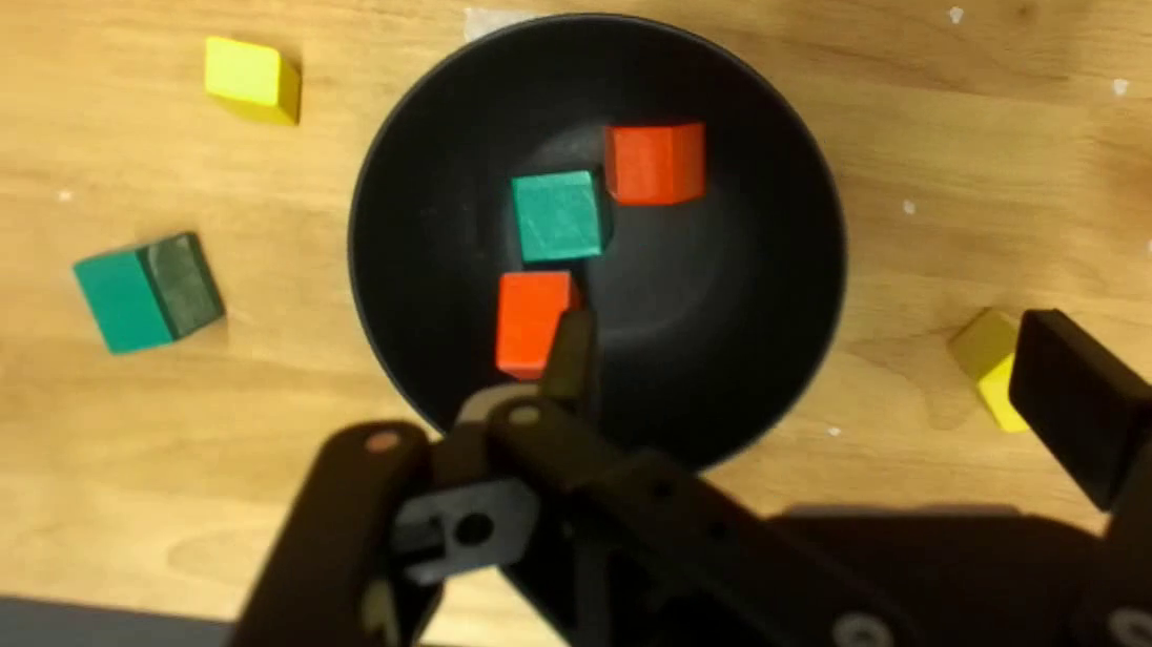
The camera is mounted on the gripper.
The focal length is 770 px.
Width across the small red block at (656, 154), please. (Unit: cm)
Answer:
approx. 3.7 cm
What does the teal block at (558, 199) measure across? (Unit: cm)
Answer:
approx. 3.4 cm
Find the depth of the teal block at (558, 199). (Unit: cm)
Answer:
approx. 29.3 cm
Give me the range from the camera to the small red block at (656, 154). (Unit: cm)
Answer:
approx. 27.6 cm
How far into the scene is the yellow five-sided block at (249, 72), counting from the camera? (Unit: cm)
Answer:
approx. 29.3 cm
